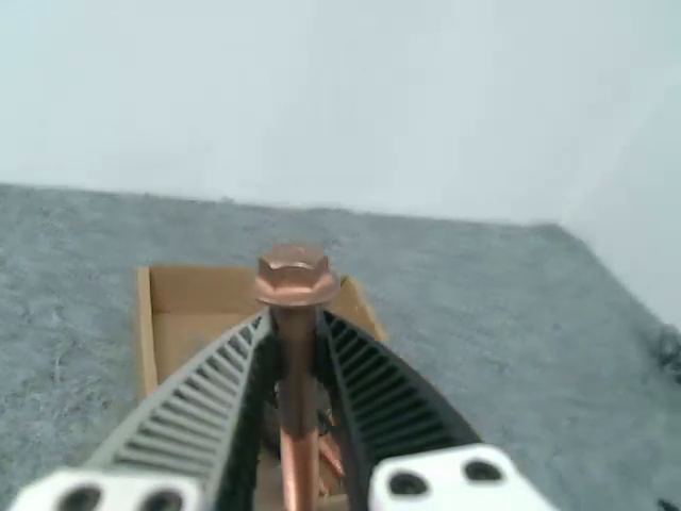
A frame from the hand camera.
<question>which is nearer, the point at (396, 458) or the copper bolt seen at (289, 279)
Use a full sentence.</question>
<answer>Looking at the point at (396, 458) and the copper bolt seen at (289, 279), the camera sits closer to the point at (396, 458).</answer>
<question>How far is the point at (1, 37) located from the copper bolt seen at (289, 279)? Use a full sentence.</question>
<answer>The point at (1, 37) and the copper bolt seen at (289, 279) are 318 millimetres apart.</answer>
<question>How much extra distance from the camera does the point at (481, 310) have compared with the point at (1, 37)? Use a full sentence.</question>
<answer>The depth of the point at (481, 310) minus the depth of the point at (1, 37) comes out to 154 millimetres.</answer>
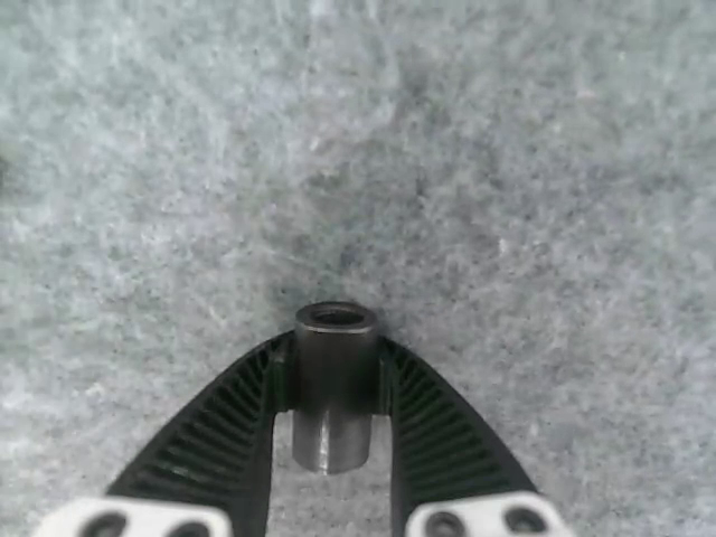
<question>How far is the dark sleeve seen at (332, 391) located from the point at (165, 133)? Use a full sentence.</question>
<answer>The dark sleeve seen at (332, 391) and the point at (165, 133) are 66 millimetres apart.</answer>
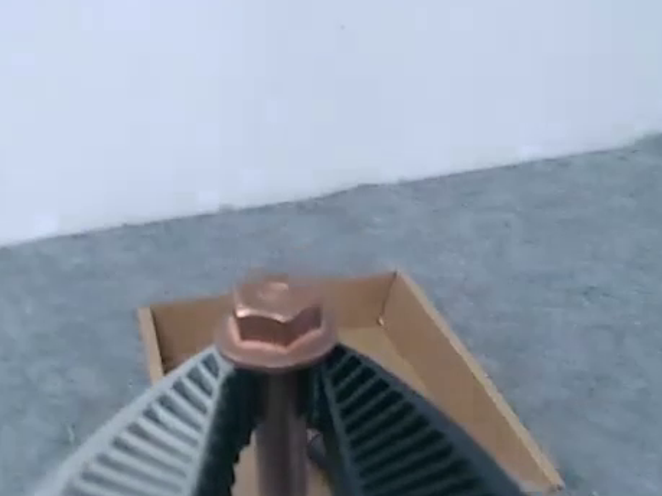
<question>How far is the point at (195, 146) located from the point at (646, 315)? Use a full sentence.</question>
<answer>The point at (195, 146) and the point at (646, 315) are 318 millimetres apart.</answer>
